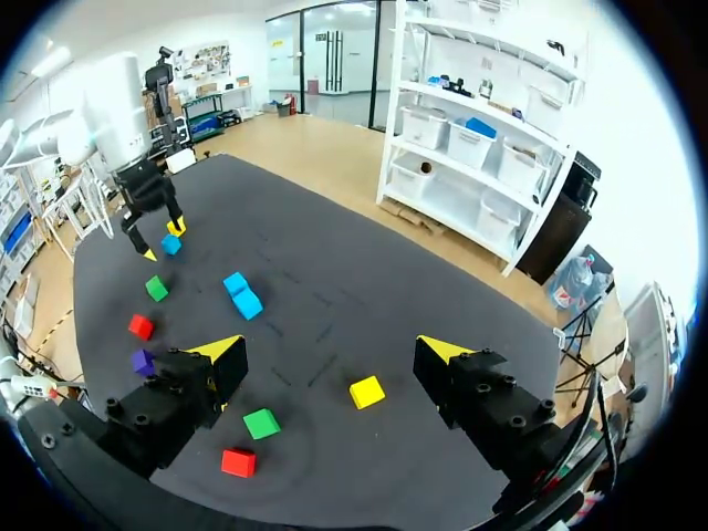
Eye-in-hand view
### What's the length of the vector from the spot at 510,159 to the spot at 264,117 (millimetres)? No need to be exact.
4195 mm

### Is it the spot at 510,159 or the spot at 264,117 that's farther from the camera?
The spot at 264,117

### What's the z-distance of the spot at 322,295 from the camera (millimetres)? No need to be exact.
362 mm

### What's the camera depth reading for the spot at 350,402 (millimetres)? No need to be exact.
252 mm

